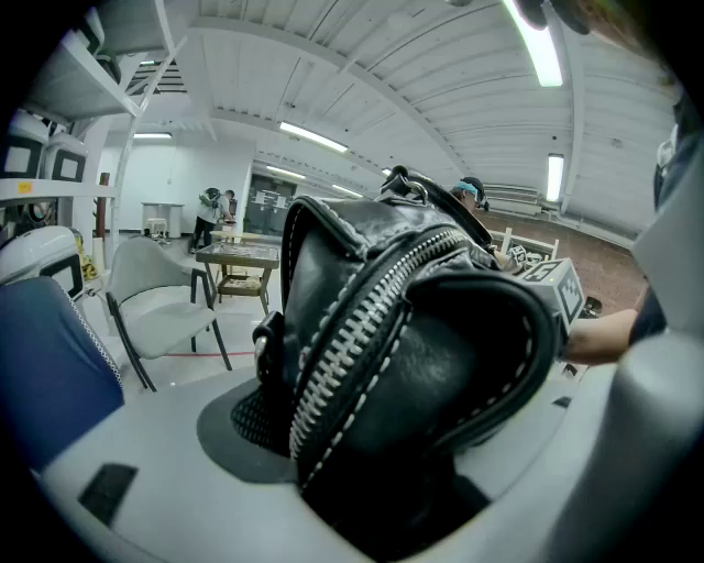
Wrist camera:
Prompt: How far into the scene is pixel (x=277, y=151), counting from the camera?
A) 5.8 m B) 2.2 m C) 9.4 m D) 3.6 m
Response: D)

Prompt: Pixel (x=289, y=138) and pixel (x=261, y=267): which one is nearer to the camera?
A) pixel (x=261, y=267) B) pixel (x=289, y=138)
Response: A)

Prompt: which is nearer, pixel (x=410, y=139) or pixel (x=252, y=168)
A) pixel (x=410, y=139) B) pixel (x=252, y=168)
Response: A)

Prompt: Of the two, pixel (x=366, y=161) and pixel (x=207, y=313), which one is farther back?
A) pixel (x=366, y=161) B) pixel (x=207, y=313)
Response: A)

